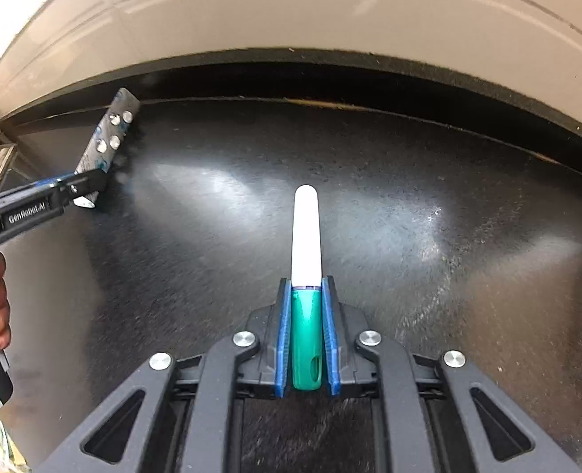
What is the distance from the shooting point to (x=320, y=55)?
158 mm

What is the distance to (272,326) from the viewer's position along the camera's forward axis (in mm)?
87

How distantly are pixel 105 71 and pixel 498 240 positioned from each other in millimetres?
405

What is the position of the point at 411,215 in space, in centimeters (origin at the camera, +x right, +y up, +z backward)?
(7.3, 1.2, -15.4)

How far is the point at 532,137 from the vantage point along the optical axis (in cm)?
13.7

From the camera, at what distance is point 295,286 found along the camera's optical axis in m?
0.12

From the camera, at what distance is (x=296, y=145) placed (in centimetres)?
18.3

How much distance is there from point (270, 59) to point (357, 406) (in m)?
0.23

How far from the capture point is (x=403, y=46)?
0.14 metres

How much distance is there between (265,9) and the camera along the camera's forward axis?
137 millimetres

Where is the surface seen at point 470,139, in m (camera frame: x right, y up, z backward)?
(0.134, 0.072, -0.163)

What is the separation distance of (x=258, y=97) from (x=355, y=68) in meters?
0.09

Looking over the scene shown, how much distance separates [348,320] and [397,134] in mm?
143

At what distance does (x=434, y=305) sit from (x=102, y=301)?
8.91 inches

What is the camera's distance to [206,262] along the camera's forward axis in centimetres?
16.5

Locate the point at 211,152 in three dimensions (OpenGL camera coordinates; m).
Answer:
(-0.061, 0.063, -0.194)

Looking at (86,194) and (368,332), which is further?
(86,194)

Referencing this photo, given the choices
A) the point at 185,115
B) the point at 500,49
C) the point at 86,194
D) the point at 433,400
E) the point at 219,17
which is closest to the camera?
the point at 433,400

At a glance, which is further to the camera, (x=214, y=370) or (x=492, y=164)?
(x=492, y=164)

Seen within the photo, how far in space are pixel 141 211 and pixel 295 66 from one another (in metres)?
0.16

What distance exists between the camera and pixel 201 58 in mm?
183

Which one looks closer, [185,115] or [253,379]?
[253,379]

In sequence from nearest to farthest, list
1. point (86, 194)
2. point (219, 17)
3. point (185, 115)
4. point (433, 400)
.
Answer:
point (433, 400), point (219, 17), point (86, 194), point (185, 115)
